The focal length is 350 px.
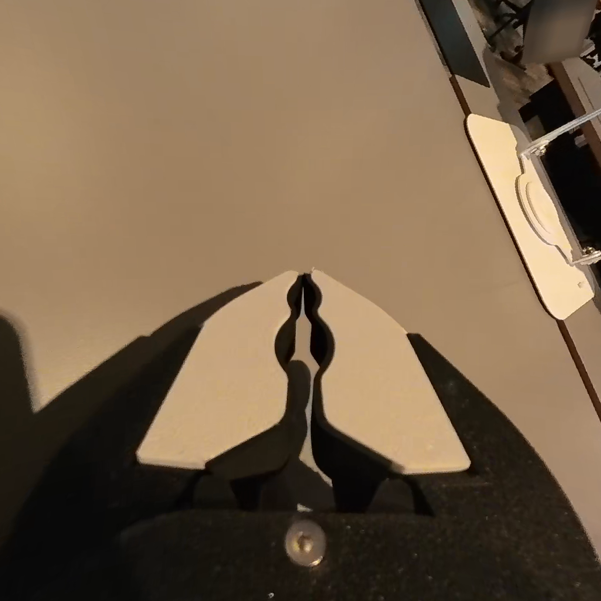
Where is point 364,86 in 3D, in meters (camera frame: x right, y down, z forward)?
(0.049, -0.164, 0.265)

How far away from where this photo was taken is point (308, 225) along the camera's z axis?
19.1 centimetres

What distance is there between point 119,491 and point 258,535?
2.6cm

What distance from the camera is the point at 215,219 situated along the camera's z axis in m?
0.16

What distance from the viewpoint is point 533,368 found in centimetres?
28.4

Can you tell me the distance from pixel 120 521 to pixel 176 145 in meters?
0.15

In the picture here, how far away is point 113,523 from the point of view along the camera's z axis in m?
0.05

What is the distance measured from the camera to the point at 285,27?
0.23 m

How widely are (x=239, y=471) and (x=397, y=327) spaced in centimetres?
5.3

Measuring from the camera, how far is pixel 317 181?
0.20 metres

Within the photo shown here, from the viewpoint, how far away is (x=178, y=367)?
3.21 inches

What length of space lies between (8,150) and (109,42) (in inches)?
2.87

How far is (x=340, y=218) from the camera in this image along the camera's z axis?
206 millimetres

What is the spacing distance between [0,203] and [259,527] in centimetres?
13.0

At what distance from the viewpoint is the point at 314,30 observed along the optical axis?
25.0 centimetres

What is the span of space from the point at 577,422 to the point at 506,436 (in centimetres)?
31.3

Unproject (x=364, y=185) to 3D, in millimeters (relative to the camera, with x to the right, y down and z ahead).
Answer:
(42, -76, 229)

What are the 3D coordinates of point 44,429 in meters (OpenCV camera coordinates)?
(-0.076, 0.038, 0.105)
